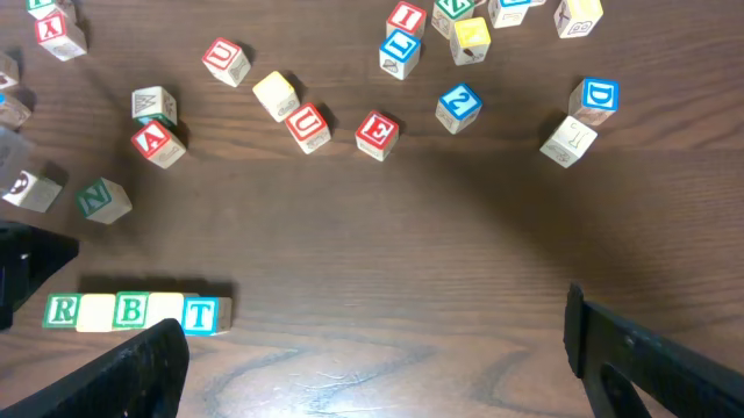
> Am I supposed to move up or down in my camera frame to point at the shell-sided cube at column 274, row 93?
Up, in its own frame.
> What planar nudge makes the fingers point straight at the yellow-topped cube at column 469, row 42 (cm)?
9.5 cm right and 6.6 cm up should do it.
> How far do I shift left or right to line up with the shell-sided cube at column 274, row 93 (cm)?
It's 9.1 cm left.
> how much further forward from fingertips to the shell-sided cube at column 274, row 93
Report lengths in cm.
Still 29.8 cm.
